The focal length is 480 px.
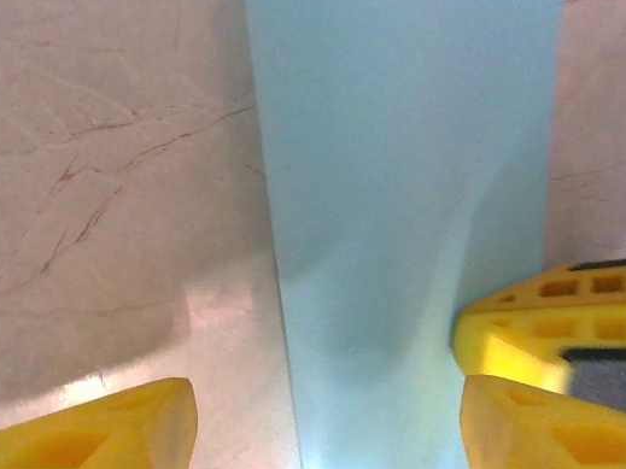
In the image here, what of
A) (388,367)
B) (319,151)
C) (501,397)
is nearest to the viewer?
(501,397)

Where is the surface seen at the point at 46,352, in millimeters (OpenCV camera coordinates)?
(-54, 24, 97)

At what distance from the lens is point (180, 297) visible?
0.104 meters

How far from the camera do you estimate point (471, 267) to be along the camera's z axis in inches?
5.29

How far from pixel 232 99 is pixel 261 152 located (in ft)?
0.041

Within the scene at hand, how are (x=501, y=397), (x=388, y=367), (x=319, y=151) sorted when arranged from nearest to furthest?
(x=501, y=397) → (x=319, y=151) → (x=388, y=367)

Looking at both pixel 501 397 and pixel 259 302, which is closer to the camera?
pixel 501 397

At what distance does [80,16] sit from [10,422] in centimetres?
8.1

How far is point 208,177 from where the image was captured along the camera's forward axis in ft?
0.319

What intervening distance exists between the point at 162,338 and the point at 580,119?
0.414 ft

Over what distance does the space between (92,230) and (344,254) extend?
0.056 meters

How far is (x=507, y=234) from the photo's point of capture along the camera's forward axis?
0.445 feet

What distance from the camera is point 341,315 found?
0.401 feet

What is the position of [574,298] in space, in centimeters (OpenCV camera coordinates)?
(6.9, 1.7, 12.3)

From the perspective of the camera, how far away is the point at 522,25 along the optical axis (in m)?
0.114

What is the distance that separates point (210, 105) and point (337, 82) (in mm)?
28

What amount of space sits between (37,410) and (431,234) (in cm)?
9.9

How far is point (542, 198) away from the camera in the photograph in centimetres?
13.6

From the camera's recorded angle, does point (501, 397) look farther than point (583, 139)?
No

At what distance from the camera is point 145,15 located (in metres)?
0.083

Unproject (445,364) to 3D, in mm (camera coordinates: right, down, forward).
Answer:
(40, 40, 144)

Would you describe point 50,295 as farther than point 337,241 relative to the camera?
No

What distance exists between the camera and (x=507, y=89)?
119mm
